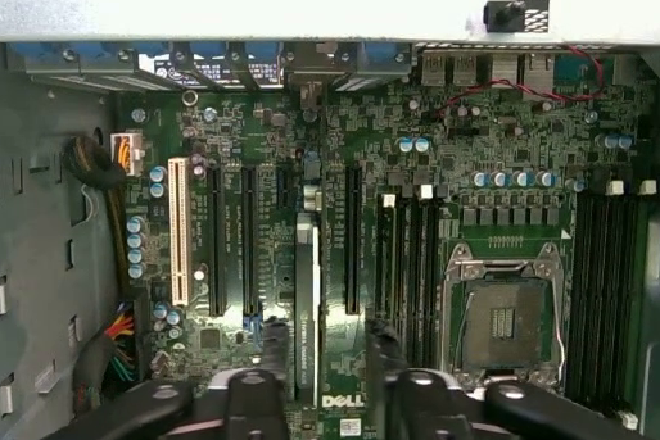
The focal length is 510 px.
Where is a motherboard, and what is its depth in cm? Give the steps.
Position in the image: (414, 203)
Opposite edges: (130, 281), (589, 250)
Size in the image = √((589 − 130)² + (281 − 250)²) = 460 px
Physical size ≈ 28.2 cm
Depth = focal length × physical size / size in the image = 510 × 28.2 / 460 = 31.3 cm
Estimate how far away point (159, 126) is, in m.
0.296
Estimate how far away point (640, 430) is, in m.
0.320
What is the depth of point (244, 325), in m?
0.307
